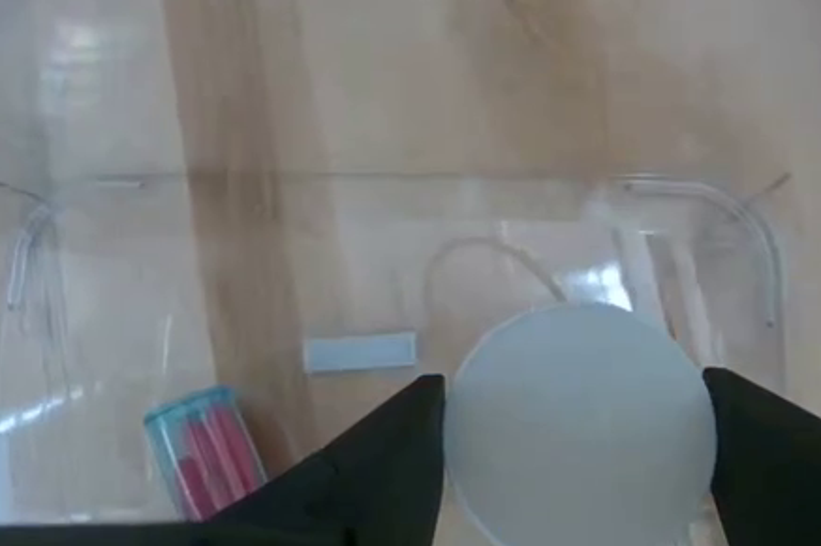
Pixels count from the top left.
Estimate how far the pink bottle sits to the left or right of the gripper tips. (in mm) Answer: left by 90 millimetres
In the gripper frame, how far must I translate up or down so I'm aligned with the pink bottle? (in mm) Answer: down by 42 millimetres
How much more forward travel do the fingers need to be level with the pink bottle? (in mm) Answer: 42 millimetres
